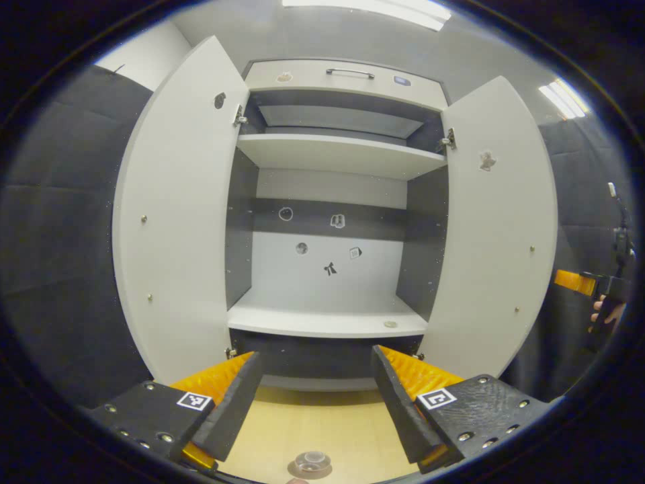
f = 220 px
How far off is the small flat disc at [390, 323] from point [377, 114]? Round it. 26 inches
Which one's further back, point [233, 100] or the white cabinet at [327, 319]? The white cabinet at [327, 319]
How far does the camera sit from point [195, 340]? Round it. 11 inches
